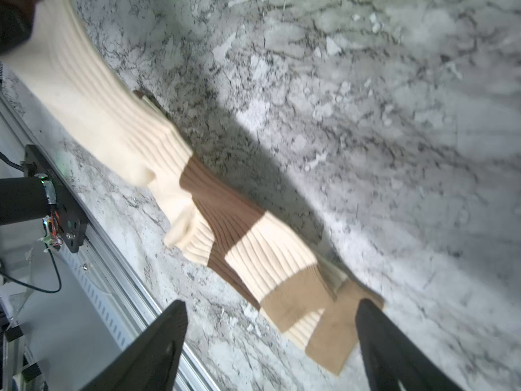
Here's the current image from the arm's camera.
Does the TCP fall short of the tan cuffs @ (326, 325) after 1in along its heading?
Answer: yep
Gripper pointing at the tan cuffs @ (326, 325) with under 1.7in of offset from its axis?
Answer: nope
